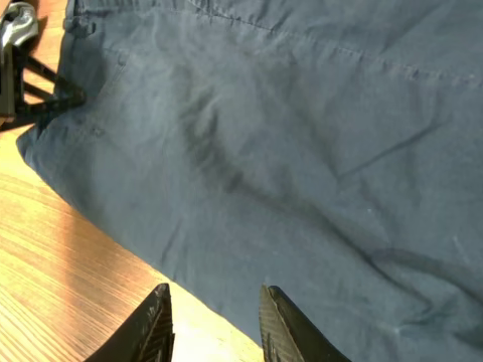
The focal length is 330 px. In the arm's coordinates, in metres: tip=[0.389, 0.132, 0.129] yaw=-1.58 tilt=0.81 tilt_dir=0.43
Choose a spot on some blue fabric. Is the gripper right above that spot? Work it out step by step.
Blue fabric: at (299, 150)
Spot straight below the gripper: (309, 286)
Offset right in the image ≈ 0.000 m
Offset up in the image ≈ 0.097 m
Image right, in the arm's axes = (cos(yaw), sin(yaw)) = (cos(-1.58), sin(-1.58)) = (-0.009, -1.000)
Image up, in the arm's axes = (-sin(yaw), cos(yaw)) = (1.000, -0.009)
Move = offset right × image right + offset up × image up = 0.000 × (-0.009, -1.000) + 0.097 × (1.000, -0.009) = (0.097, -0.001) m
New position = tip + move = (0.389, 0.132) + (0.097, -0.001) = (0.486, 0.131) m
Distance to move = √(0.097² + (-0.001)²) = 0.097 m
Lined up (within 0.02 m)? 0.097 ≥ 0.02, so no
